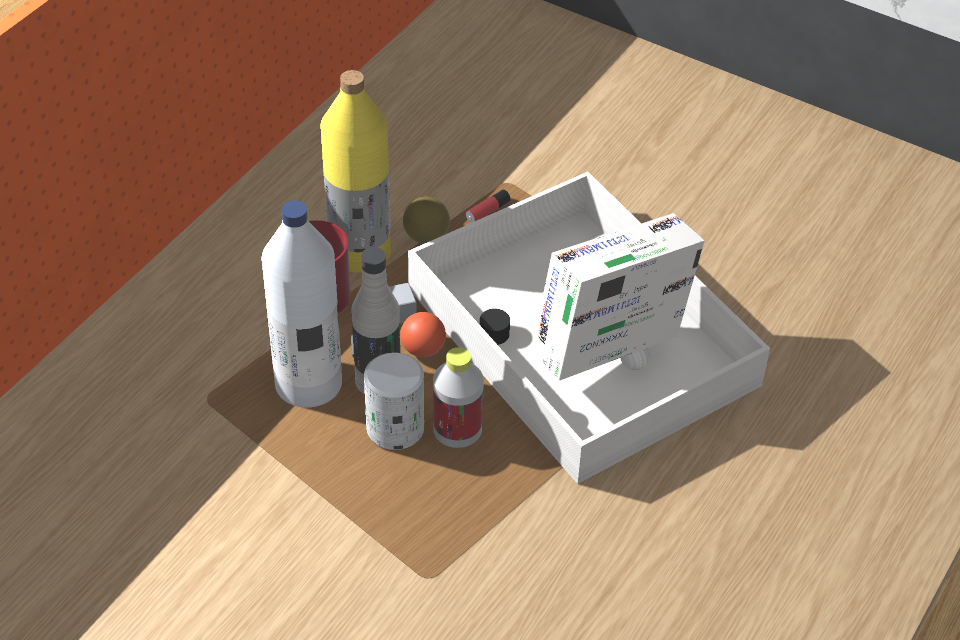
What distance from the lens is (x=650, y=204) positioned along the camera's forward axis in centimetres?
244.5

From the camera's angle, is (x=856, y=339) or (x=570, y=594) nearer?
(x=570, y=594)

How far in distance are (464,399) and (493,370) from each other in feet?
0.413

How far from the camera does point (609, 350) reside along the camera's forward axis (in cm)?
214.6

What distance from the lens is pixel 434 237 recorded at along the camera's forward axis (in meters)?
2.345

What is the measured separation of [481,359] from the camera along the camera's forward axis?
7.203ft

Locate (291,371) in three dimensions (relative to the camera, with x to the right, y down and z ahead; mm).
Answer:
(-239, 65, 2120)

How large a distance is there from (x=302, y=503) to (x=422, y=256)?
15.87 inches

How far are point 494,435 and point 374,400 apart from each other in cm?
17.7

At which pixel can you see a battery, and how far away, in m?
(488, 206), 2.406 m

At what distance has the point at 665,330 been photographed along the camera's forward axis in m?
2.195

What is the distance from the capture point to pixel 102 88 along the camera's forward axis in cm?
220.5

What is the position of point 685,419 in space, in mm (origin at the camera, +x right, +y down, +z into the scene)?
(264, 128, 2146)

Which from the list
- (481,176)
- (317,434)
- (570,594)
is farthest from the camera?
(481,176)

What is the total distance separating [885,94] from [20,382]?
132.4 cm

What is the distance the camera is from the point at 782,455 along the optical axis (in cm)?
213.1

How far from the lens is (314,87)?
2.687 metres

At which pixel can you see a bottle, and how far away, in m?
[458, 400], 2.060 m
